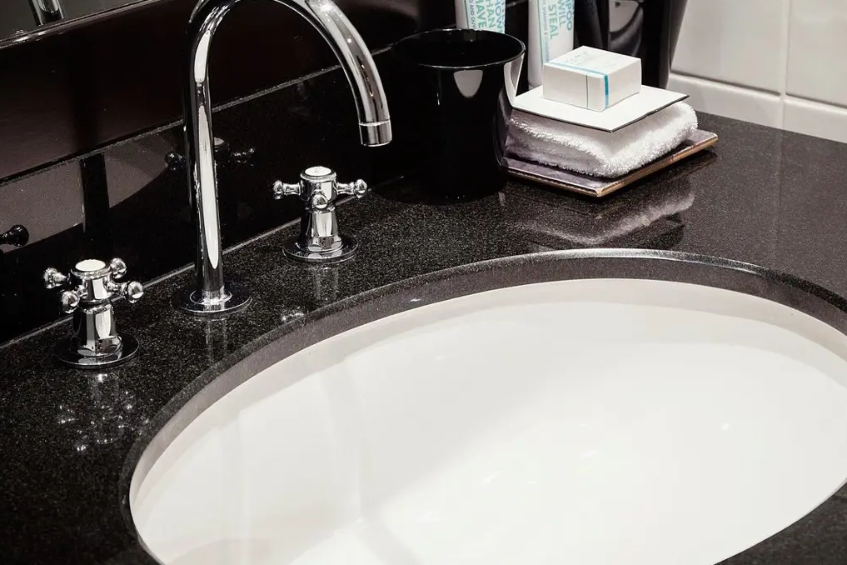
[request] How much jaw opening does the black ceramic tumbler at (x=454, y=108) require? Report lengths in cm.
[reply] 7.1 centimeters
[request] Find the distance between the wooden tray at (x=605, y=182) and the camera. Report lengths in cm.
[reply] 115.9 centimeters
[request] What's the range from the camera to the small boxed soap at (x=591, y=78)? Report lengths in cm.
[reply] 115.4 centimeters
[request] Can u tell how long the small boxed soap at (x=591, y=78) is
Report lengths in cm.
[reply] 6.0 centimeters
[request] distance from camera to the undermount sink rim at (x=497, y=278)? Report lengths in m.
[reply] 1.087 meters
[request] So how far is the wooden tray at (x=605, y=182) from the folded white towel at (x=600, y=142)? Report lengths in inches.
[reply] 1.0 inches
